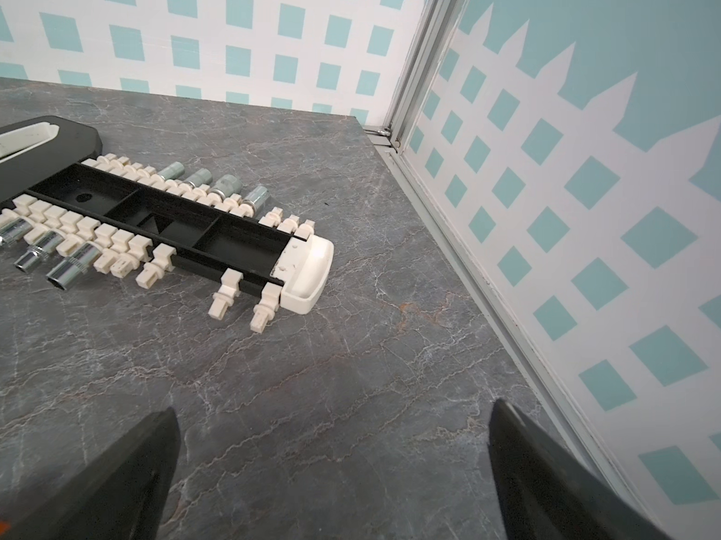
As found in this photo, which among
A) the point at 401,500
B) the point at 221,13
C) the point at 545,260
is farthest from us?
the point at 221,13

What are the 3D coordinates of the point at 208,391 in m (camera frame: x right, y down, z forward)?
(-0.087, 0.064, 0.170)

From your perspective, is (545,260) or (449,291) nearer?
(449,291)

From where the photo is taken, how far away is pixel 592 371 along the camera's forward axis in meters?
0.28

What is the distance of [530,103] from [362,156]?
7.27 inches

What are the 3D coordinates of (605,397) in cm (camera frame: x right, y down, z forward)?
(19.2, 9.4, 27.6)

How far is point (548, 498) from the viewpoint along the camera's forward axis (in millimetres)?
72

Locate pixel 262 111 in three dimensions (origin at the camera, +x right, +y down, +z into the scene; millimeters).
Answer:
(-137, -206, 413)

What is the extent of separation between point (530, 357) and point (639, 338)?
0.08 m

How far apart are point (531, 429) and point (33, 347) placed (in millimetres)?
231

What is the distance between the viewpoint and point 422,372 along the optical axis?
0.23m

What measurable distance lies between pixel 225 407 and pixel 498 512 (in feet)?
0.53

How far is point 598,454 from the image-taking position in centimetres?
26.6

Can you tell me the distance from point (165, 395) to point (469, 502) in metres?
0.18

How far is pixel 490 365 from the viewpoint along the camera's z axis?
25.0 cm

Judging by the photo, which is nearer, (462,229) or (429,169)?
(462,229)

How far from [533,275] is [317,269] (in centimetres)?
23.4

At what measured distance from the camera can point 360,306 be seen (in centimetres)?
24.5

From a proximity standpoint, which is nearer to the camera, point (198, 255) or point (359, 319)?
point (198, 255)

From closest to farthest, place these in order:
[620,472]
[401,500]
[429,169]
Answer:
[401,500] < [620,472] < [429,169]

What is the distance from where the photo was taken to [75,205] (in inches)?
7.58

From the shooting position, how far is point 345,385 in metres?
0.20

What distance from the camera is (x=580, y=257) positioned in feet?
0.95
